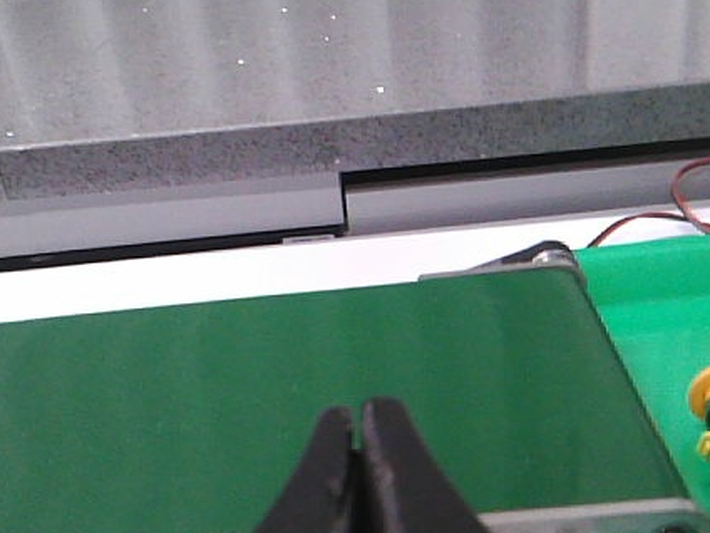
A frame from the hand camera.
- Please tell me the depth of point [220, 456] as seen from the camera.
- approximately 294 mm
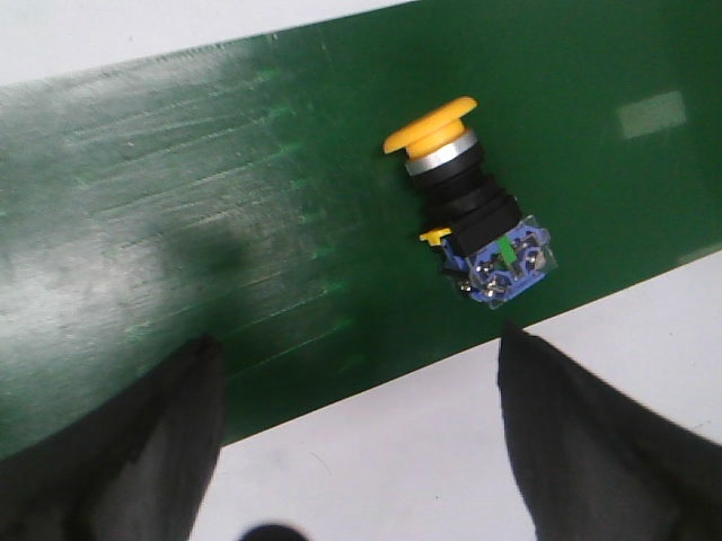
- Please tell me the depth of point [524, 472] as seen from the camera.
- approximately 107 mm
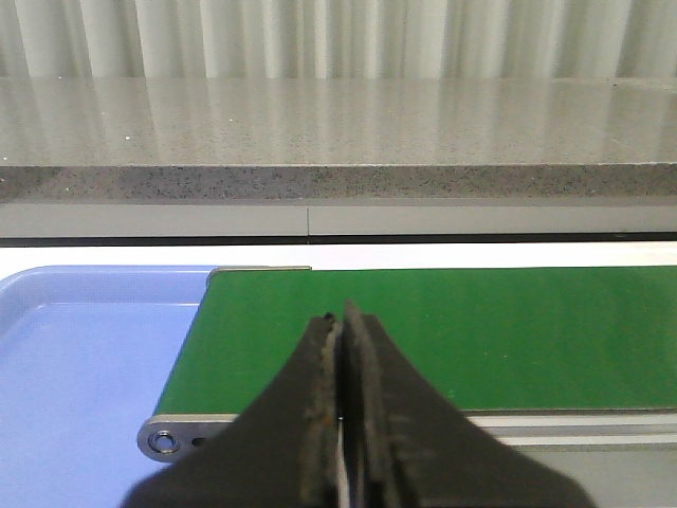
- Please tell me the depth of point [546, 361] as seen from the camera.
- approximately 298 mm
